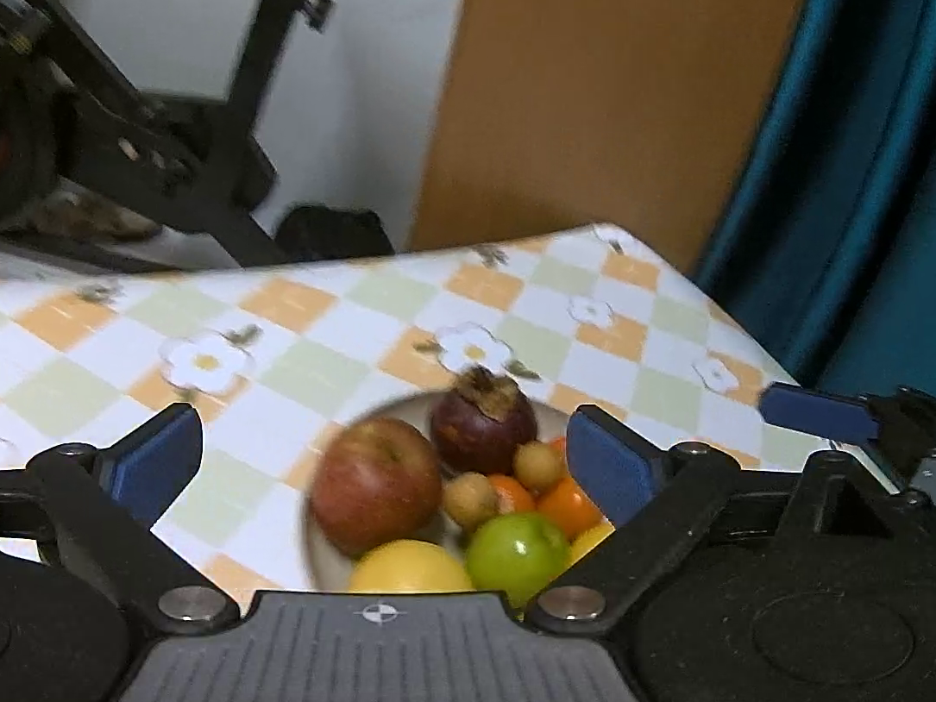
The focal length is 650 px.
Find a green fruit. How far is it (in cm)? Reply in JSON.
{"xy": [516, 554], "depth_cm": 24.2}
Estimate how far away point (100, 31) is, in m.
1.154
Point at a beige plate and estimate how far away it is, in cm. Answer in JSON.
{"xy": [329, 567], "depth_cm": 26.7}
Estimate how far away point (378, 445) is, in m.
0.277
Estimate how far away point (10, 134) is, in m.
0.971
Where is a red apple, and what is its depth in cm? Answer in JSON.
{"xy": [377, 481], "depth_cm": 26.4}
